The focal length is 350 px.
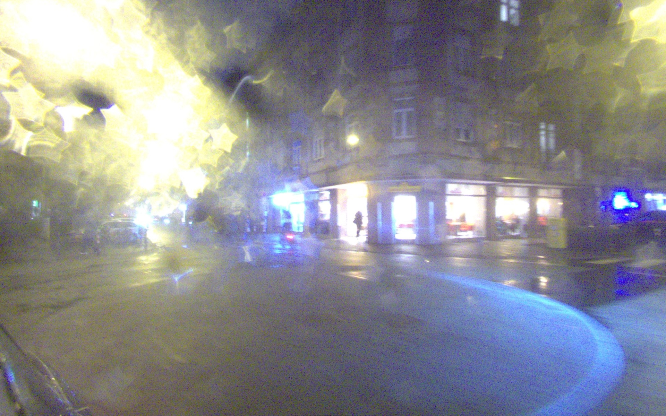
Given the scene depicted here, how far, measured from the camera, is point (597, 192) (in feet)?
78.2

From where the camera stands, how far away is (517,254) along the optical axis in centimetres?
1271

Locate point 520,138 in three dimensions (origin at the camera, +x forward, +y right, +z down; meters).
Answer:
(20.56, 11.44, -3.96)

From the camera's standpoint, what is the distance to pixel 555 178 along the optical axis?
70.8 feet

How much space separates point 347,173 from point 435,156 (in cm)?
529

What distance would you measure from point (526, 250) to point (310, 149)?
14.7m

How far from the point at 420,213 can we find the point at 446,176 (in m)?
2.14

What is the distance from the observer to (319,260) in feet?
38.1

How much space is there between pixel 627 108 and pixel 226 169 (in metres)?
40.4

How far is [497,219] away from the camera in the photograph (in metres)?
18.5

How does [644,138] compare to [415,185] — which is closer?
[415,185]

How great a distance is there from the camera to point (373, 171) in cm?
1775

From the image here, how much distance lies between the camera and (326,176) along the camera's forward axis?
2184 cm

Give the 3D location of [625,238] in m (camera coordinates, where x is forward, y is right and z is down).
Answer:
(14.10, 12.13, 1.27)

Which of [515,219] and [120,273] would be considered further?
[515,219]

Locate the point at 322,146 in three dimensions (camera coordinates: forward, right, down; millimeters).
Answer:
(23006, -367, -3896)

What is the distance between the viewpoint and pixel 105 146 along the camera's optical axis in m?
16.3

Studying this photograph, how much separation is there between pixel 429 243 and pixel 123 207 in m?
78.5

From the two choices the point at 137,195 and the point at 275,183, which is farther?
the point at 275,183

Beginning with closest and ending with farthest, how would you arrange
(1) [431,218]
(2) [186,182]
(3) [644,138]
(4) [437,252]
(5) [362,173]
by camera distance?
(4) [437,252] → (1) [431,218] → (5) [362,173] → (3) [644,138] → (2) [186,182]

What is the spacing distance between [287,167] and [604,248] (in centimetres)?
2032

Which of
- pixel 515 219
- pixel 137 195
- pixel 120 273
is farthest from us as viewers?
pixel 137 195

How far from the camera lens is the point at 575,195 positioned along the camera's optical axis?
22.5m
